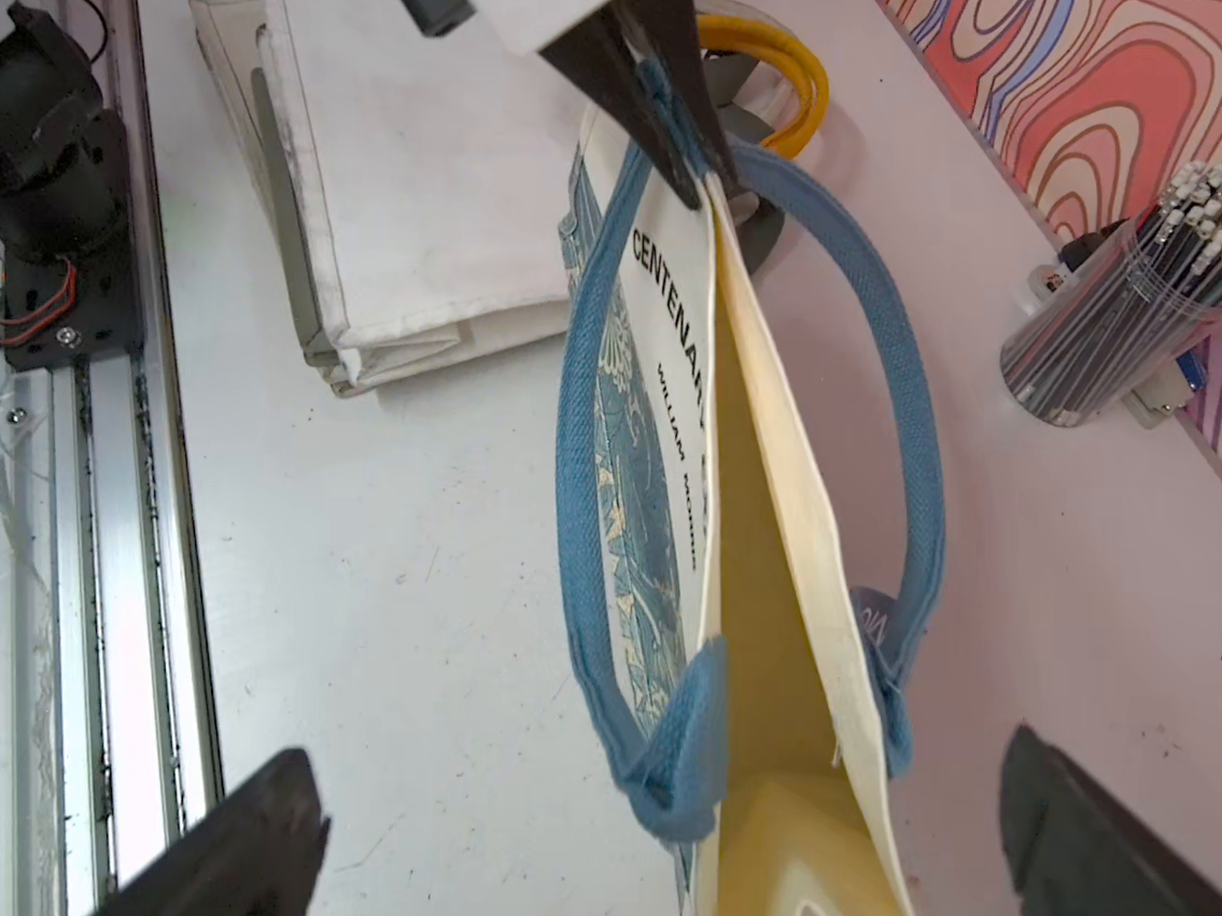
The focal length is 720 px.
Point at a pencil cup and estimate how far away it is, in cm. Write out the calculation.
Location: (1113, 320)
Edges: (1030, 410), (1162, 278)
Span in pixels = sqrt((1162 - 1030)^2 + (410 - 278)^2) = 187 px
Physical span: about 13.7 cm
Distance = focal length * physical span / span in pixels = 720 * 13.7 / 187 = 52.7 cm
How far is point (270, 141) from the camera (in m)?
0.51
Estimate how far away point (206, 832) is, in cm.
7.8
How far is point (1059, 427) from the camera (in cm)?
56.6
